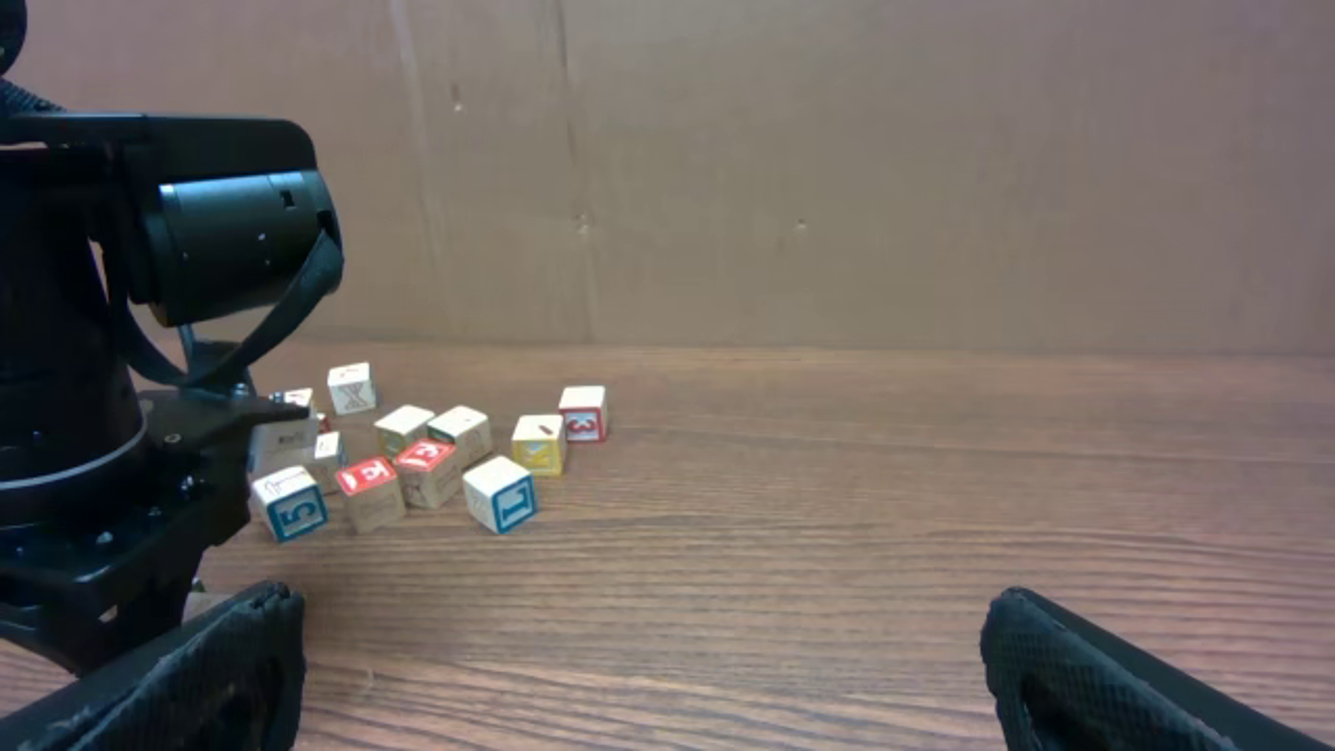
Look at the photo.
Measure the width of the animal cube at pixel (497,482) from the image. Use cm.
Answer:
Approximately 4.1 centimeters
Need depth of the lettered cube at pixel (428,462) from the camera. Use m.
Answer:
Approximately 0.421 meters
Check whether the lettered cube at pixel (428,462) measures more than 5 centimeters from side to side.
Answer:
No
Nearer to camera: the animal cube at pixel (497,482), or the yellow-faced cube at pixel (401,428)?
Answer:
The animal cube
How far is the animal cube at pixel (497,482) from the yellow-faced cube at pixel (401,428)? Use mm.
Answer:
Approximately 106 millimeters
